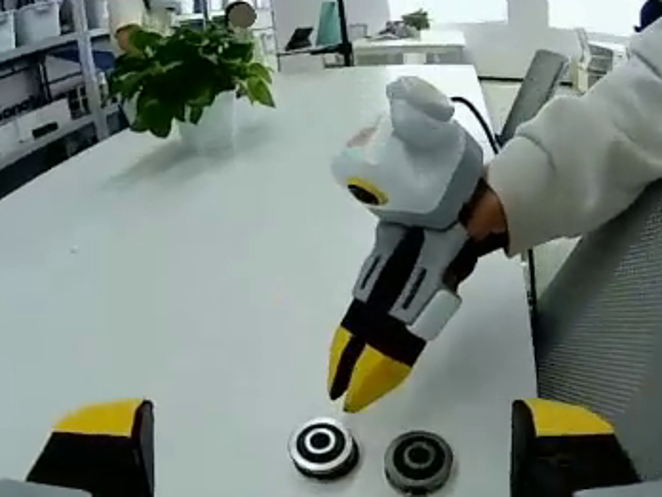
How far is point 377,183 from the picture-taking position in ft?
0.723

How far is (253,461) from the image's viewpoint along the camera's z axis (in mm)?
246

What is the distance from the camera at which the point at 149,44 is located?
73.9 cm

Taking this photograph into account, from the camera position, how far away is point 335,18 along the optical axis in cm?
195.2

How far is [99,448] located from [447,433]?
23.3cm

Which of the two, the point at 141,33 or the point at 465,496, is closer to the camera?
the point at 465,496

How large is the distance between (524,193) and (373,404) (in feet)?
0.596

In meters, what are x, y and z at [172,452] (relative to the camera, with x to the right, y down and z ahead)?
(-0.118, 0.151, 0.253)

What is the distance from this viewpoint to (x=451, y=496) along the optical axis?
0.683 feet

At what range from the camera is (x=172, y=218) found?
58.8 cm

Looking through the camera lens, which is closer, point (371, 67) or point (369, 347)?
point (369, 347)

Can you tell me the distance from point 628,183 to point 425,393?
0.217 metres

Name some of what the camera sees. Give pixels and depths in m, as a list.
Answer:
- wheels (324, 448): 0.231 m
- potted plant (189, 73): 0.726 m

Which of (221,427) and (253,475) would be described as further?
(221,427)

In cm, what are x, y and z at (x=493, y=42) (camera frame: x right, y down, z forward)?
(229.1, -288.9, 481.6)

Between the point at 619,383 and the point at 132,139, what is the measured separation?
49.29 inches

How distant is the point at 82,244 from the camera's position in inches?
21.36

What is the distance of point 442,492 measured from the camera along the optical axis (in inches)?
8.34
